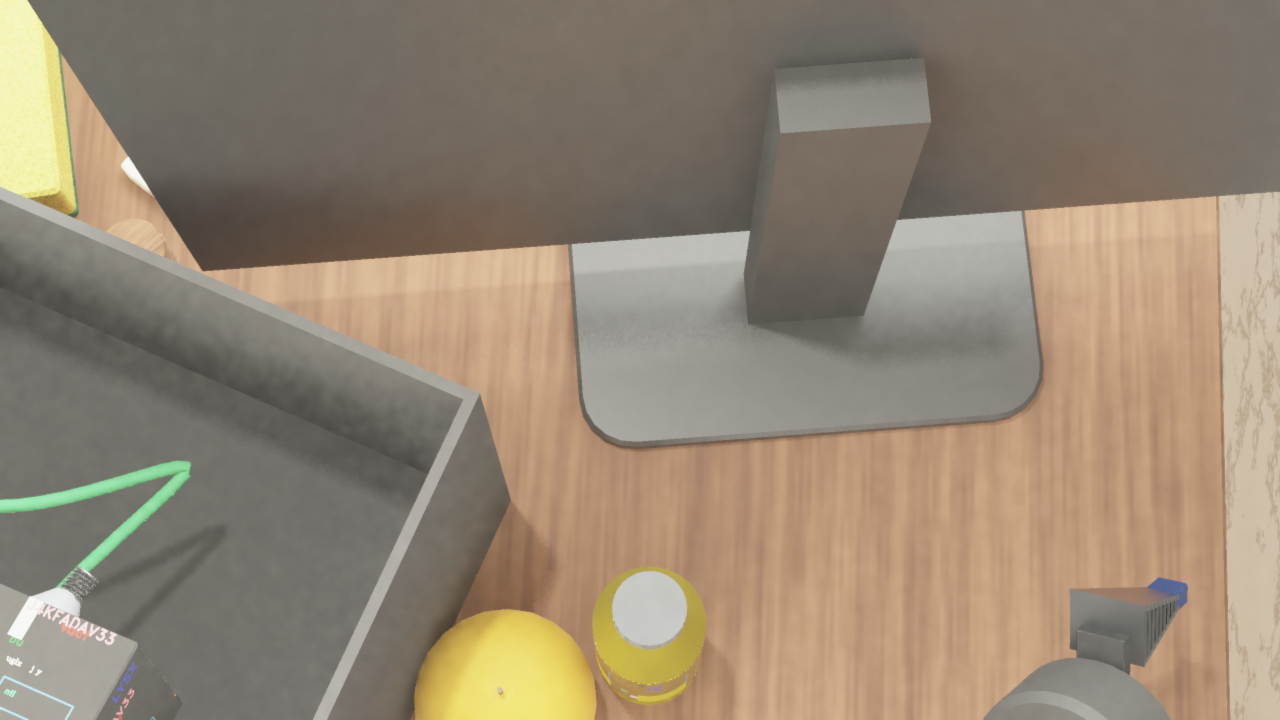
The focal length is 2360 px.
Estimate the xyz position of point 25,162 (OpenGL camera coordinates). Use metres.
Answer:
(-0.288, 0.093, -1.107)

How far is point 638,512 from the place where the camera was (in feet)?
3.635

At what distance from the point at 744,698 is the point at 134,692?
0.320 metres

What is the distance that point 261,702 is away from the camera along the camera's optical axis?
1.084 meters

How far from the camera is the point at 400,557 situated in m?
0.881

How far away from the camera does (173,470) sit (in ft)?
3.316

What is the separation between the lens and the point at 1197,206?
1.144m

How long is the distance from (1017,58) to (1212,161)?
6.99 inches

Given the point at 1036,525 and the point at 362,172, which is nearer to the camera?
the point at 362,172

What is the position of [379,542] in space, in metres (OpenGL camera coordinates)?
(-0.121, -0.085, -1.102)

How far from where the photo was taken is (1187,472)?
1.112 metres

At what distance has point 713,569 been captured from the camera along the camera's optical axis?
1.101 meters

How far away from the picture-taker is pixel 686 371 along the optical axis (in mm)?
1114

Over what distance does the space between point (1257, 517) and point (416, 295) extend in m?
0.508

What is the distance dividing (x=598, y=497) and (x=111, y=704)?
311 millimetres

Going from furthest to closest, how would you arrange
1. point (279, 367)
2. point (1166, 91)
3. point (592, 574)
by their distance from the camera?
point (592, 574) > point (279, 367) > point (1166, 91)

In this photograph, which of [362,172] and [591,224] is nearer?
[362,172]

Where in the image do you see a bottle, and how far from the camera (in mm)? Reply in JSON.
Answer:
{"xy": [649, 634], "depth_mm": 947}
